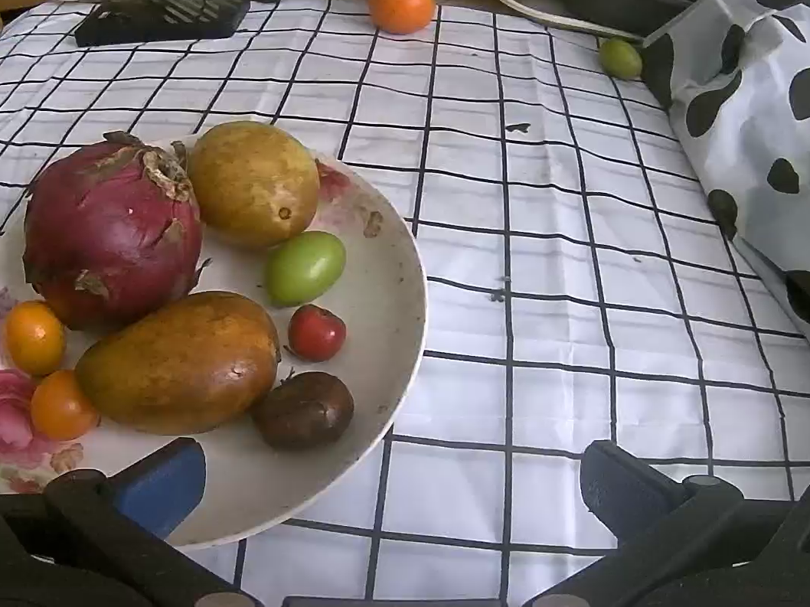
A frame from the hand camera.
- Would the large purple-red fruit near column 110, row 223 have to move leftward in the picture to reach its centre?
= no
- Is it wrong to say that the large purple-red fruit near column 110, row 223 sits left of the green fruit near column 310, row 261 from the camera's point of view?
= no
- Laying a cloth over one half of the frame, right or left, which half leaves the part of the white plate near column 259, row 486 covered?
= left
